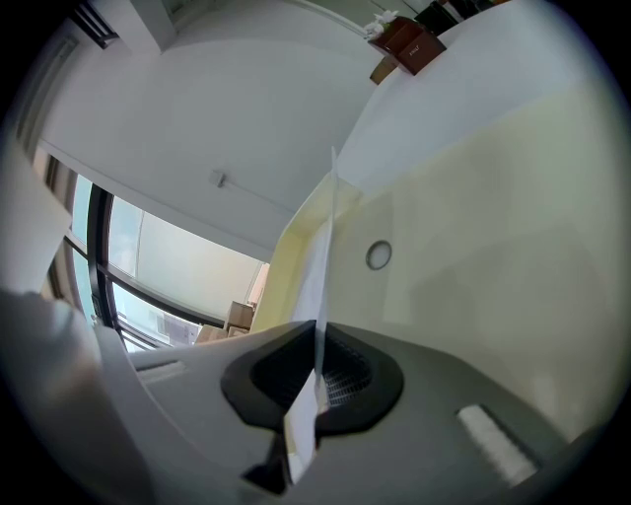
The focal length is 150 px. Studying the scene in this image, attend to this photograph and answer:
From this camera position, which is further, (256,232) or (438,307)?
(256,232)

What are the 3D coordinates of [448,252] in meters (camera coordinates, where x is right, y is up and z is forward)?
(0.083, -0.002, 0.078)

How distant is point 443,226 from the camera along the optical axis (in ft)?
0.282

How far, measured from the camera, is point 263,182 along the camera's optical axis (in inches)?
33.07

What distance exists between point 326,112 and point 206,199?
0.974 meters

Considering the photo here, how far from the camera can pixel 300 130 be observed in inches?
31.64

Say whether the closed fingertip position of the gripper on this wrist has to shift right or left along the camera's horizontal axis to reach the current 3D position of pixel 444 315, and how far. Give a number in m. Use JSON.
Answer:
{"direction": "right", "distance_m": 0.079}

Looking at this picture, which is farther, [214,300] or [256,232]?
[214,300]

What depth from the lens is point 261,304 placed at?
0.857ft

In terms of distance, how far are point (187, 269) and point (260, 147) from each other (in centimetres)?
124.8

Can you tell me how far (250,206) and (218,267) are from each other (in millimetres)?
754

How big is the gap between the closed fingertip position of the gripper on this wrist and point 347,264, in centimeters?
7.8

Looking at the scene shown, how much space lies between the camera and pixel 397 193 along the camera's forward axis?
137 mm

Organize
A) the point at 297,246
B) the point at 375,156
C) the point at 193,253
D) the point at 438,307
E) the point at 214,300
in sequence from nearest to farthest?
1. the point at 438,307
2. the point at 375,156
3. the point at 297,246
4. the point at 193,253
5. the point at 214,300

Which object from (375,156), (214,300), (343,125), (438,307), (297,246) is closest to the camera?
(438,307)

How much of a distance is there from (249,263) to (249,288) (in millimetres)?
265

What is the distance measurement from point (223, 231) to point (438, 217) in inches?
39.92

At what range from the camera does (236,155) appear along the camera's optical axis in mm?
742

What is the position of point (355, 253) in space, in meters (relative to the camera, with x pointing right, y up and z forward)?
(0.040, -0.006, 0.160)

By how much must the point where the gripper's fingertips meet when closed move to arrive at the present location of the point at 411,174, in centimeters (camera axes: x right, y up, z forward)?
(10.1, 12.8, 2.0)

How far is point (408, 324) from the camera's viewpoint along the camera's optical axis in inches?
3.29

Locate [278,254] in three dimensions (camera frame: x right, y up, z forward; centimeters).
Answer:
(-7.9, -1.2, 28.7)

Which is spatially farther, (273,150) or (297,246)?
(273,150)

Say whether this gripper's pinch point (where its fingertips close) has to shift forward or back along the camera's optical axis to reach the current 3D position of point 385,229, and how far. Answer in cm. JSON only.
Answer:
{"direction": "forward", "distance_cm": 3.1}

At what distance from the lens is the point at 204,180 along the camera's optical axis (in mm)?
725

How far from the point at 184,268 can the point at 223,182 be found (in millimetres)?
962

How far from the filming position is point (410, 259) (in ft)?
0.335
